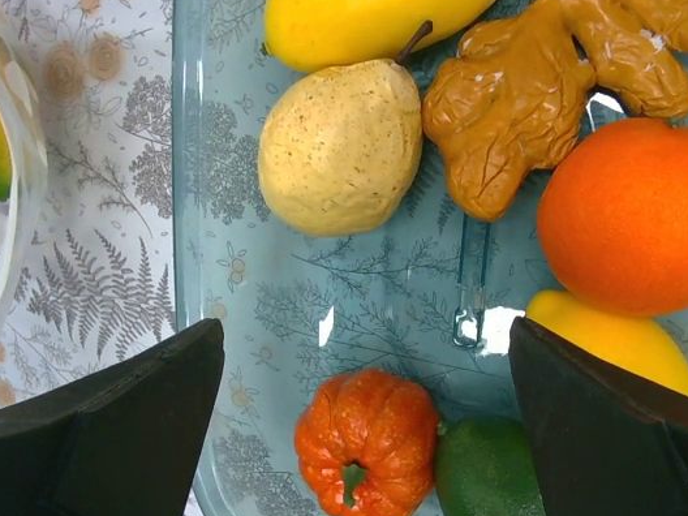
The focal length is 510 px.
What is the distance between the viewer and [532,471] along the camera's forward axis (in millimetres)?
215

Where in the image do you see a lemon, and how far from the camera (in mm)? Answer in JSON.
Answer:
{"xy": [618, 344], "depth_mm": 187}

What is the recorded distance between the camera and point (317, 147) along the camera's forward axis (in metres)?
0.208

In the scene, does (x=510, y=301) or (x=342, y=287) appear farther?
(x=342, y=287)

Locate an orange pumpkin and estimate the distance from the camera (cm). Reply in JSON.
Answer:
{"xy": [368, 444], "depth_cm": 24.4}

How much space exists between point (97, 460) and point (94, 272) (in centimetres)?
33.4

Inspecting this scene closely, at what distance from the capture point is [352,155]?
209 mm

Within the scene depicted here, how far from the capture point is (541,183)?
24.2 centimetres

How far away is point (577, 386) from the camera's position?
9.6 cm

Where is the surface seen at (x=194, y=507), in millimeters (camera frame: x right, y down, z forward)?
(-111, 185, 381)

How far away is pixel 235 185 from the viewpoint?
318 mm

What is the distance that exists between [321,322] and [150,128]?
6.64 inches

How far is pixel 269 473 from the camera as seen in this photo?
1.131 ft

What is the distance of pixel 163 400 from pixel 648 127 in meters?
0.174

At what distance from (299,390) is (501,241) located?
0.513 feet

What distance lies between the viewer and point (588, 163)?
175mm

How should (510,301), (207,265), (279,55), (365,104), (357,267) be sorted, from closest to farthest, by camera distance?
1. (365,104)
2. (279,55)
3. (510,301)
4. (357,267)
5. (207,265)

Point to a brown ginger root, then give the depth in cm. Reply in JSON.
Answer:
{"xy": [546, 77], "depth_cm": 20.1}

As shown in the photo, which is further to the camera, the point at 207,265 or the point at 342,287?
the point at 207,265

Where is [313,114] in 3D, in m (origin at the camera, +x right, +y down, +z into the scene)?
(-0.012, -0.058, 0.209)

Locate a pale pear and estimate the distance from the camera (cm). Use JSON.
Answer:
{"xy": [340, 145], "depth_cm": 20.7}
